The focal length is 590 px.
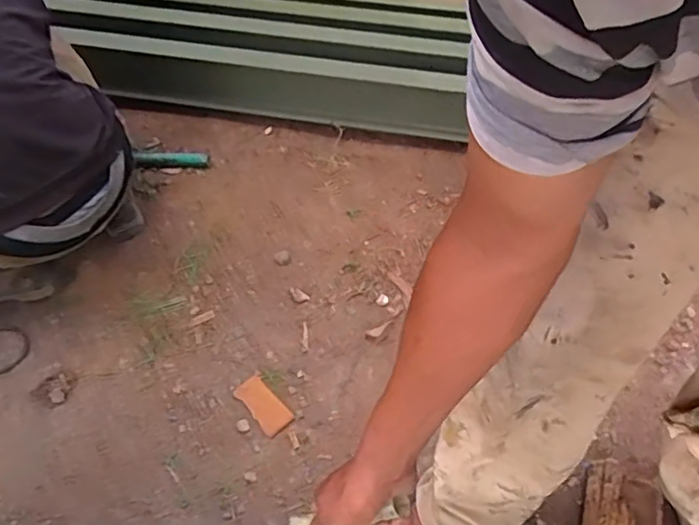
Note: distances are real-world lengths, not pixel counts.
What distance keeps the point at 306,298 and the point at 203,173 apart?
0.50 m

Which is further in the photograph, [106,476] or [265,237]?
[265,237]

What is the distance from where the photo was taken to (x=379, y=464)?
1.691 ft

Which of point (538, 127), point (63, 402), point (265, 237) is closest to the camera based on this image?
point (538, 127)

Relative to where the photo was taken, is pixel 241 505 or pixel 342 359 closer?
pixel 241 505

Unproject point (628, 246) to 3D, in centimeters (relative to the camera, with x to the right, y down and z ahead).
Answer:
(26.1, -1.5, 54.0)

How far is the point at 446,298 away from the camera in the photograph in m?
0.42

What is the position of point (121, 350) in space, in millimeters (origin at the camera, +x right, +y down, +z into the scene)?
(-449, 174, 1216)

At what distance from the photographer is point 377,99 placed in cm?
157.2

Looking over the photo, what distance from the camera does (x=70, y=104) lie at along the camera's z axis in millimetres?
1118

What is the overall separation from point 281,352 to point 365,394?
0.19 m

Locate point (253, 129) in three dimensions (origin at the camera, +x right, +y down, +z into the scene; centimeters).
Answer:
(-26.5, -36.8, 167.9)

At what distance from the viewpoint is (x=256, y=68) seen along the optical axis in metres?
1.59

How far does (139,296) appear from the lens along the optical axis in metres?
1.30

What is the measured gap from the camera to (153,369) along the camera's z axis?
117.5 centimetres

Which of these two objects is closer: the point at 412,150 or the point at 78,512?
the point at 78,512

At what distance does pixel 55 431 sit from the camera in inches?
43.49

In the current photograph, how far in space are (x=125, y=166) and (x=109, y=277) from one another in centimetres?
27.5

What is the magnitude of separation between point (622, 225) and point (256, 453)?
2.528ft

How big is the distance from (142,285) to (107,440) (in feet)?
1.19

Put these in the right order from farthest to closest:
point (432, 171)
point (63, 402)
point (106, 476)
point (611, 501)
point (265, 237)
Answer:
point (432, 171) → point (265, 237) → point (63, 402) → point (106, 476) → point (611, 501)

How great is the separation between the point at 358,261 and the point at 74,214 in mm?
574

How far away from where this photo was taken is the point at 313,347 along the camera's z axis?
3.960ft
